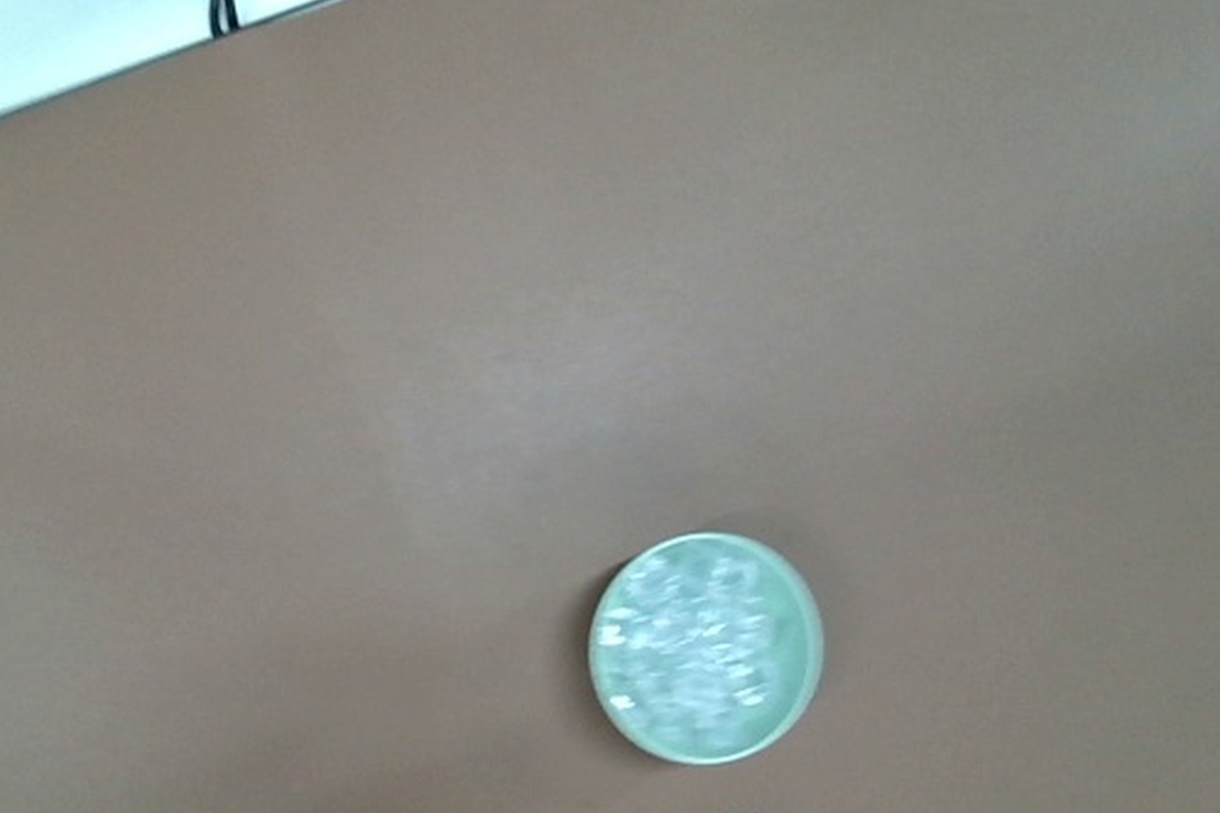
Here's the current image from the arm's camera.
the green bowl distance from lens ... 56.5 cm
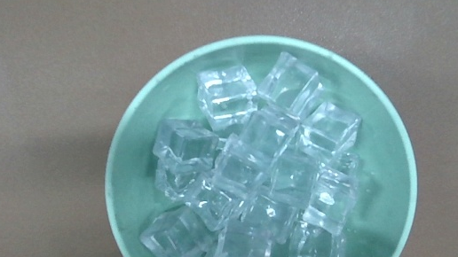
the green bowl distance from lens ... 16.0 cm
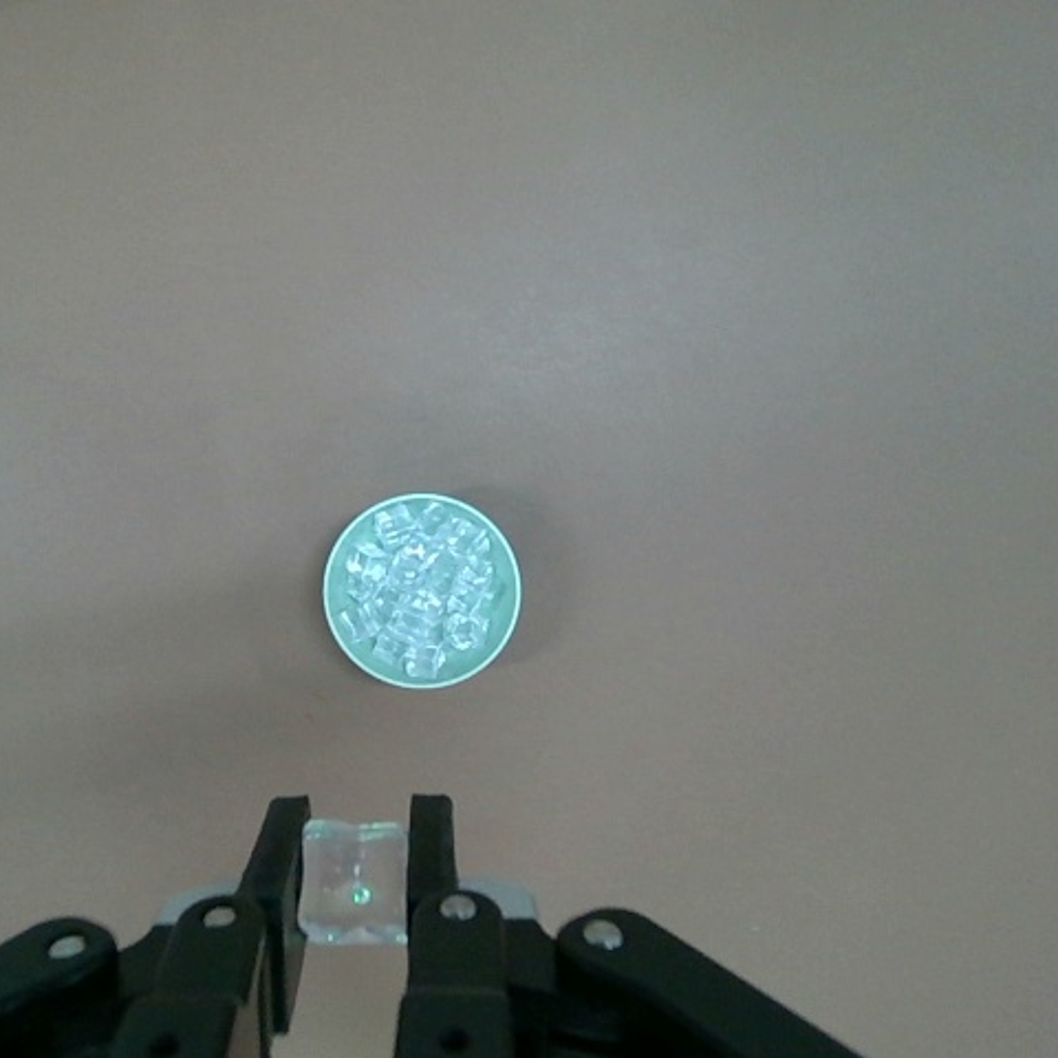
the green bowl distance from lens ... 58.6 cm
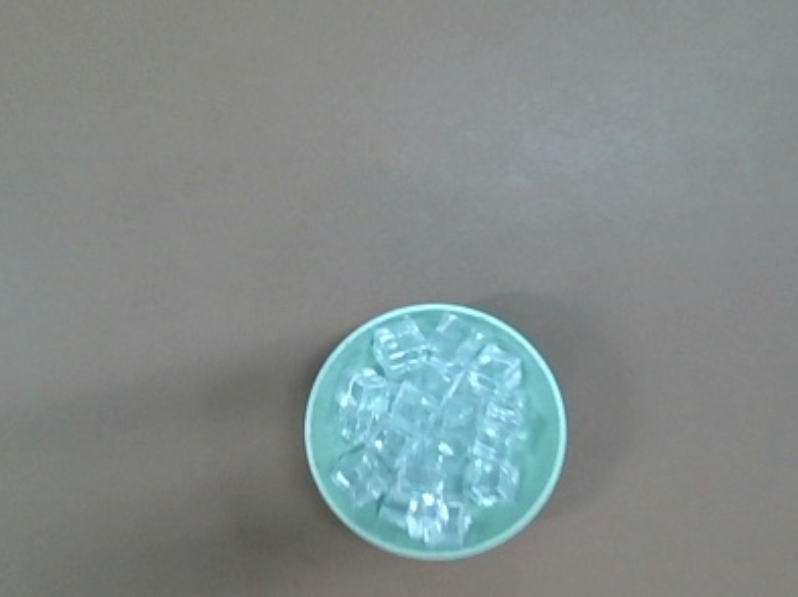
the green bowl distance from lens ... 41.1 cm
